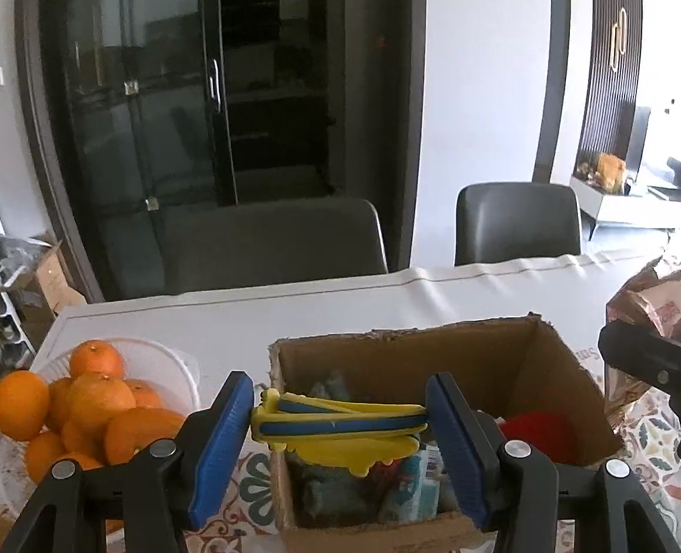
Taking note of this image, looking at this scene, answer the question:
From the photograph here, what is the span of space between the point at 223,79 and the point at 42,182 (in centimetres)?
86.2

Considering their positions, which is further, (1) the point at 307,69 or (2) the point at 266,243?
(1) the point at 307,69

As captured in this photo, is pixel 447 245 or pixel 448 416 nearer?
pixel 448 416

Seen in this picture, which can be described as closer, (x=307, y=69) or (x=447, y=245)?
(x=447, y=245)

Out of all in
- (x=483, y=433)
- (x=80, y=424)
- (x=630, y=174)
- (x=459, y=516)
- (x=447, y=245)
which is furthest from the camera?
(x=630, y=174)

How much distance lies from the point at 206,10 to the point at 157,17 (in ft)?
0.633

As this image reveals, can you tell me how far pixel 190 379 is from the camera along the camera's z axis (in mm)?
322

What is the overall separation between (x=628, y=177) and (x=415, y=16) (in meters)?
2.433

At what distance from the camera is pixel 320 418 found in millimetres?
104

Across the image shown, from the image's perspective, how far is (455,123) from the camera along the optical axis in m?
1.294

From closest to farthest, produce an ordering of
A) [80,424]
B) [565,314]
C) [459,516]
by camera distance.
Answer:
[459,516] → [80,424] → [565,314]

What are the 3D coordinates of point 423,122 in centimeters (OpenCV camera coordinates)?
(31.5, -59.1, 127.2)

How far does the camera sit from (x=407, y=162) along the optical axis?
136.1 centimetres

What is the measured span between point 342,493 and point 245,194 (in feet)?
8.384

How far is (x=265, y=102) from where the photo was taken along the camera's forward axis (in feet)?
9.226

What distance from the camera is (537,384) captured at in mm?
289

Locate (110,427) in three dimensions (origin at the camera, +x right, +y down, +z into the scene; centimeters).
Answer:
(-18.5, 11.9, 22.8)

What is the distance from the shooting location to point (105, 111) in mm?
1100

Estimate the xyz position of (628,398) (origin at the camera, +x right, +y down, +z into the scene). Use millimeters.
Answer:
(123, 51, 111)

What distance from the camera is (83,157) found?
3.849ft

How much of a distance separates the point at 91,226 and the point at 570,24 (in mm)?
3457

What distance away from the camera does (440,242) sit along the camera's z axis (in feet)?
5.253
